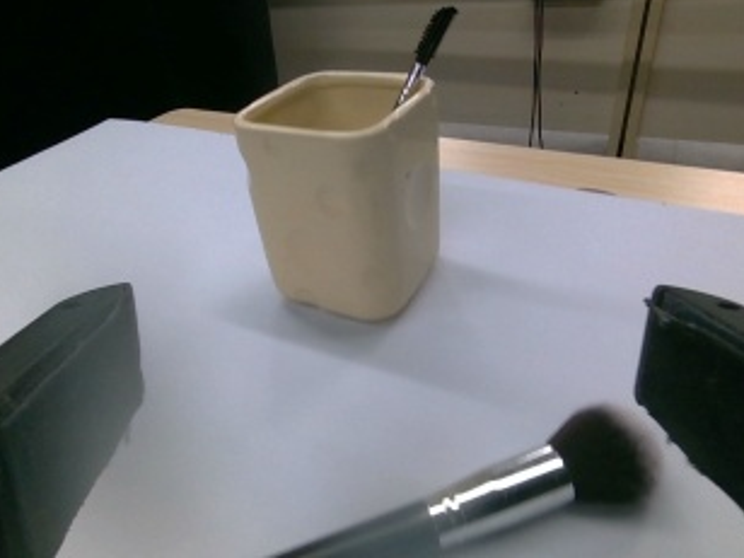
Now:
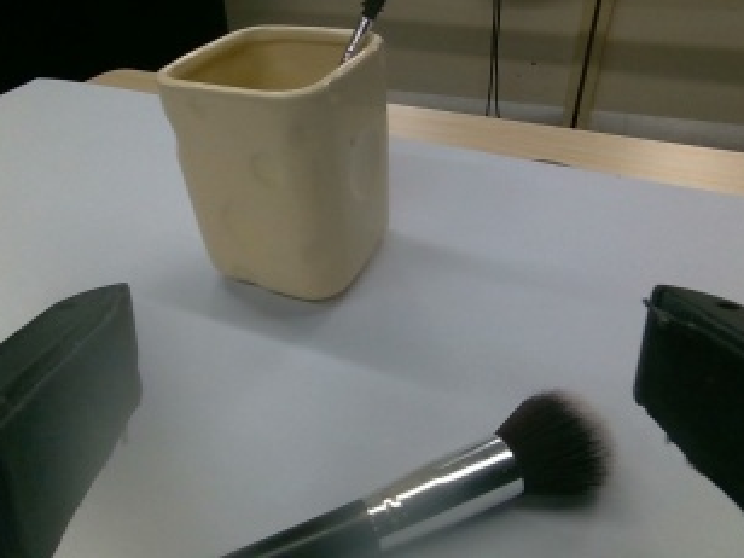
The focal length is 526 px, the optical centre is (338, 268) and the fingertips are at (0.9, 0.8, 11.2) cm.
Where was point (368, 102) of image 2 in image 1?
[422, 140]
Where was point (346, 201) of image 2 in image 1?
[402, 230]
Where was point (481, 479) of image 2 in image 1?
[534, 486]
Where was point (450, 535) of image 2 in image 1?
[506, 538]
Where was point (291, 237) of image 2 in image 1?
[351, 263]
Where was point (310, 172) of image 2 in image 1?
[370, 204]
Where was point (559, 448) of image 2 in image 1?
[607, 457]
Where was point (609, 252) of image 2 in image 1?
[655, 277]
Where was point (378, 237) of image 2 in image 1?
[429, 263]
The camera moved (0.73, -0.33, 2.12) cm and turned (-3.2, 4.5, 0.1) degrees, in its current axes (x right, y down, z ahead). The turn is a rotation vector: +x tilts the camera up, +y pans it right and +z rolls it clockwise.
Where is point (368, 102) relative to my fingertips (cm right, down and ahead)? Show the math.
In image 1: (422, 140)
Lens distortion: small
With the camera's turn undone = (422, 140) rotated by (3.2, -4.5, -0.1) degrees = (381, 110)
Disparity in x = 381 - 368 = 13 px
Pixels from centre = 381 - 338 = 43 px
Depth = (focal length * move right - pixels from centre * move ahead) / disparity = (526 * 0.73 - 43 * 2.12) / 13 = (383.98 - 91.16) / 13 = 292.82 / 13 = 22.5 cm
Right of the camera = (x - centre x) * depth / focal length = (368 - 338) * 22.5 / 526 = 1.3 cm
Down from the camera = (y - centre y) * depth / focal length = (102 - 268) * 22.5 / 526 = -7.1 cm
From the fingertips = (right, down, depth) - fingertips = (1.3, -7.1, 22.5) - (0.9, 0.8, 11.2) = (0.4, -7.9, 11.3) cm
Is that point where the fingertips would close? no
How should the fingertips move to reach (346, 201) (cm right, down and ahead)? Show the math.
In image 1: (402, 230)
Lens distortion: small
With the camera's turn undone = (402, 230) rotated by (3.2, -4.5, -0.1) degrees = (361, 201)
Disparity in x = 361 - 346 = 15 px
Pixels from centre = 361 - 338 = 23 px
Depth = (focal length * move right - pixels from centre * move ahead) / disparity = (526 * 0.73 - 23 * 2.12) / 15 = (383.98 - 48.76) / 15 = 335.22 / 15 = 22.3 cm
Right of the camera = (x - centre x) * depth / focal length = (346 - 338) * 22.3 / 526 = 0.3 cm
Down from the camera = (y - centre y) * depth / focal length = (201 - 268) * 22.3 / 526 = -2.8 cm
From the fingertips = (right, down, depth) - fingertips = (0.3, -2.8, 22.3) - (0.9, 0.8, 11.2) = (-0.6, -3.6, 11.1) cm
Is that point where the fingertips would close? no
